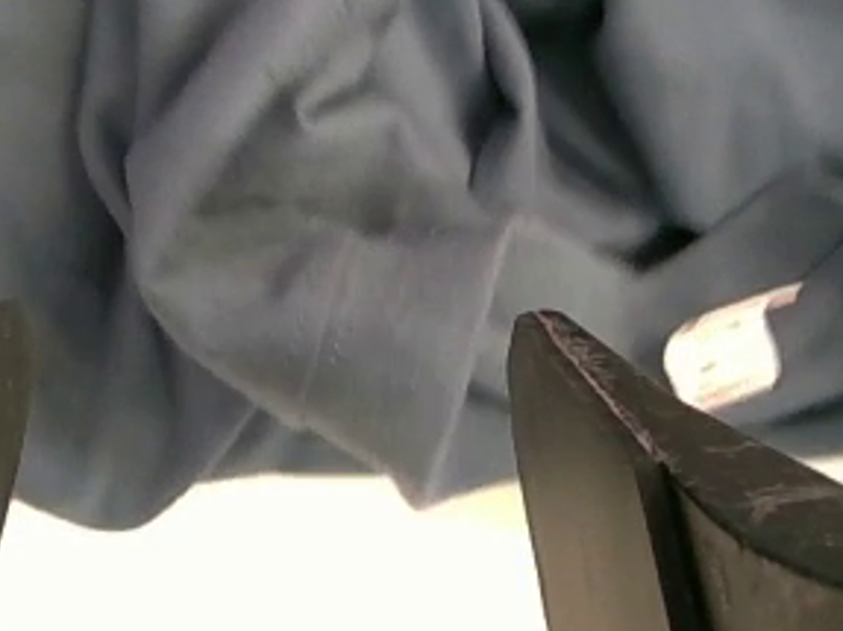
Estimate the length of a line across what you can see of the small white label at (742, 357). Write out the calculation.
True size ≈ 1.9 cm
Endpoints: (725, 306), (755, 395)
Apparent size = sqrt((755 - 725)^2 + (395 - 306)^2) = 94 px
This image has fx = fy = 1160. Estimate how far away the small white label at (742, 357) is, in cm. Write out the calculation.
Distance from the camera = focal length * true size / apparent size = 1160 * 1.9 / 94 = 23.4 cm
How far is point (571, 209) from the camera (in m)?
0.244
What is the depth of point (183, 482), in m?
0.207
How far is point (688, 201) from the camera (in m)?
0.243
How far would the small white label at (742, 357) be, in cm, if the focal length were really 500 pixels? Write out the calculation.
Distance from the camera = focal length * true size / apparent size = 500 * 1.9 / 94 = 10.1 cm
